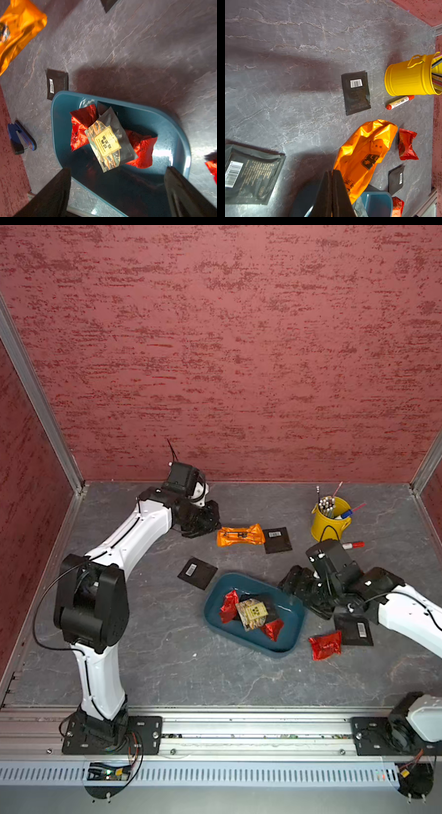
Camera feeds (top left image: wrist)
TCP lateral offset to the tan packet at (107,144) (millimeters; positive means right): -16
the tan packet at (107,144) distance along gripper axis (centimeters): 9.0
